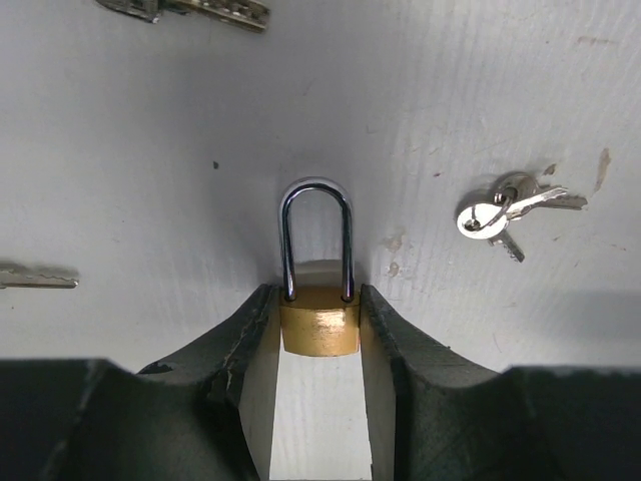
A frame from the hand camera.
Q1. In this photo, which way should my eyes move to go from the small key at x=12, y=278 to the brass padlock, right or left?
A1. Right

Q2. Which way should the camera pan to push the small key at x=12, y=278 further from the centre of the view, left or right?
A2. Right

